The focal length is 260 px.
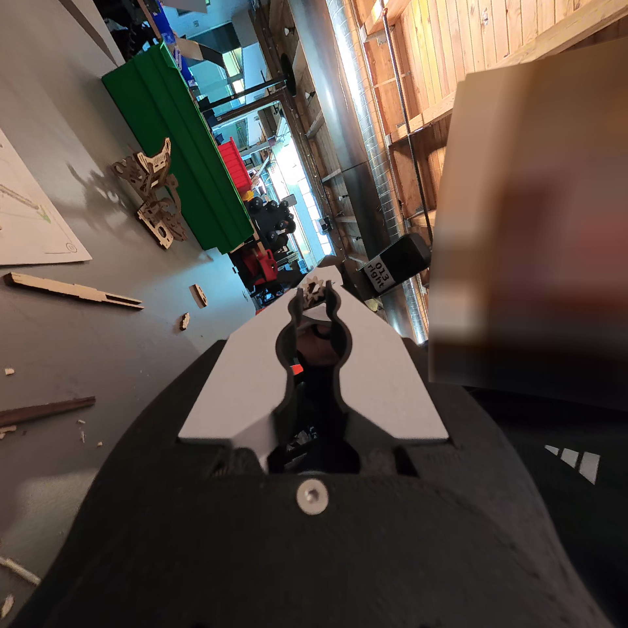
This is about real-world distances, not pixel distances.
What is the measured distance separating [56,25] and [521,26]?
3482 mm

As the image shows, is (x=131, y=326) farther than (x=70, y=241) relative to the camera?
Yes

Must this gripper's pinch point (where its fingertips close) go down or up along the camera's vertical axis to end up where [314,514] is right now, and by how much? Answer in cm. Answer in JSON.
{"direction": "down", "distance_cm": 5.2}

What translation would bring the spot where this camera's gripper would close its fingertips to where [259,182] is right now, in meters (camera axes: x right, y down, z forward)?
(-0.714, -1.721, 3.323)

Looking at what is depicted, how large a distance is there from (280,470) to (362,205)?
4609mm

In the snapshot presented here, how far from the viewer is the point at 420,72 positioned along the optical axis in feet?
11.012

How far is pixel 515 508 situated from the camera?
0.051 m

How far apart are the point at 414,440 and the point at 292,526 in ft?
0.109

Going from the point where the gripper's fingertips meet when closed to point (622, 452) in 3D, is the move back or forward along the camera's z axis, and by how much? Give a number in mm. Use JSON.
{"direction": "forward", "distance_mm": 50}

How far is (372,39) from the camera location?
345.3 centimetres

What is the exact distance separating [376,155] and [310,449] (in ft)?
13.637

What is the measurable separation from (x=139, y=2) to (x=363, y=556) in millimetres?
3119

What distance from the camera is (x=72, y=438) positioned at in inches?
4.56

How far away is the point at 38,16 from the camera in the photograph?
0.266 meters

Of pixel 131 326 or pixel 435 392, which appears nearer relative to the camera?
pixel 435 392

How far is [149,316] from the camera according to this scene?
0.219 metres

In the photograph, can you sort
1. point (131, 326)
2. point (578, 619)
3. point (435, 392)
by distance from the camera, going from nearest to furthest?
point (578, 619)
point (435, 392)
point (131, 326)

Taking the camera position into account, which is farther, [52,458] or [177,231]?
[177,231]

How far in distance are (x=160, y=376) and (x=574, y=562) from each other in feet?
0.981

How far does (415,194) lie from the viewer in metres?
4.247

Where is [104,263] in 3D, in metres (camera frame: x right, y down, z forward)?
(-0.153, -0.037, 0.193)

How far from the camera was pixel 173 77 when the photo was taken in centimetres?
37.6

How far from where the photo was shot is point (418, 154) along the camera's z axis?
12.880ft

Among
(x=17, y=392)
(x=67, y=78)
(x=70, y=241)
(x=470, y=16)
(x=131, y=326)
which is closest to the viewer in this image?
(x=17, y=392)

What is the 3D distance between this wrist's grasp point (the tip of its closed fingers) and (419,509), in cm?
11.7

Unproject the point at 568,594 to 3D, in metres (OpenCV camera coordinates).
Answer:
(0.040, 0.044, 0.041)

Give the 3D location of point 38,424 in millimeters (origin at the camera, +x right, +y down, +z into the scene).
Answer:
(-110, 44, 105)
